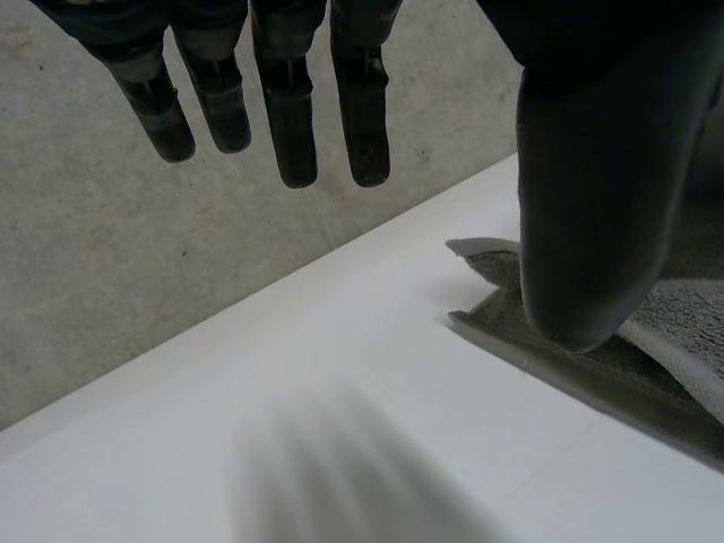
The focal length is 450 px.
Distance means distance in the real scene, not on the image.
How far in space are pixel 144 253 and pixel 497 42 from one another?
2.281ft

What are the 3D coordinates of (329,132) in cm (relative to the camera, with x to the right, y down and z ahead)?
(-5.2, -22.2, 69.1)

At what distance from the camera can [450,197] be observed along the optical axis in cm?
73.5

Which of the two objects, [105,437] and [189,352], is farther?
[189,352]

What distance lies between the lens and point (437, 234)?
603mm

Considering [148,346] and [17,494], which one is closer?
[17,494]

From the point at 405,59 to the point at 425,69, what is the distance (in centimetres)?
4.1

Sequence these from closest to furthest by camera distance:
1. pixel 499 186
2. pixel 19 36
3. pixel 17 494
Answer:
pixel 17 494 < pixel 19 36 < pixel 499 186

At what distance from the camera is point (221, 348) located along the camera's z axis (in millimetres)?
539

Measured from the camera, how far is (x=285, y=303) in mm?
591

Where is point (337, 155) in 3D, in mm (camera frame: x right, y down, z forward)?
(-40, -189, 701)

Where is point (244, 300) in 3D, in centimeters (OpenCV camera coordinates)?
(-17.6, 3.7, 66.2)

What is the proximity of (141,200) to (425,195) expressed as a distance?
0.45 m

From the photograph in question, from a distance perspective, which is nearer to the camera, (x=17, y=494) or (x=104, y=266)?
(x=17, y=494)

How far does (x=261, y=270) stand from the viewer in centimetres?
67.8

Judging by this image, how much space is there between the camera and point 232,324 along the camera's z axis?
0.60 meters

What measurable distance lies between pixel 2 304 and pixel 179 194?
256 millimetres

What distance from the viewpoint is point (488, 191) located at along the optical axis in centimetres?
69.3

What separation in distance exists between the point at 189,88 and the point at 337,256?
0.31 metres

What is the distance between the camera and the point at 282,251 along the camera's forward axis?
688mm

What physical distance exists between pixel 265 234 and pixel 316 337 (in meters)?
0.26

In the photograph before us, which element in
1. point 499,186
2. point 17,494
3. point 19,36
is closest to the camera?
point 17,494

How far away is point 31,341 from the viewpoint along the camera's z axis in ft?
1.87
